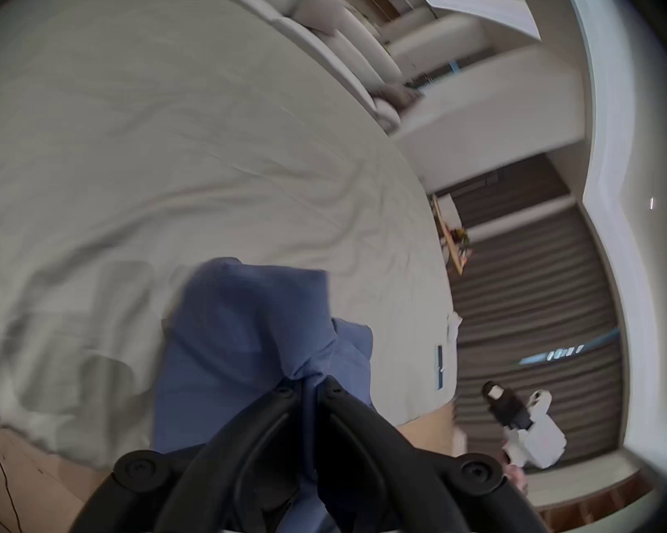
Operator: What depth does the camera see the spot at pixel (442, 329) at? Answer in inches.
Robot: 31.1 in
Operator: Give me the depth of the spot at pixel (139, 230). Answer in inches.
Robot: 6.1 in
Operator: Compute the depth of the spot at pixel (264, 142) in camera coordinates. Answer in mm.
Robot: 316 mm
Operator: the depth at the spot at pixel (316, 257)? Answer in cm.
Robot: 33.9 cm
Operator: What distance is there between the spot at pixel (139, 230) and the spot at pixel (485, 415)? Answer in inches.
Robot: 134.0 in
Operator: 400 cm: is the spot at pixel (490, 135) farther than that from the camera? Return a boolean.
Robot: false
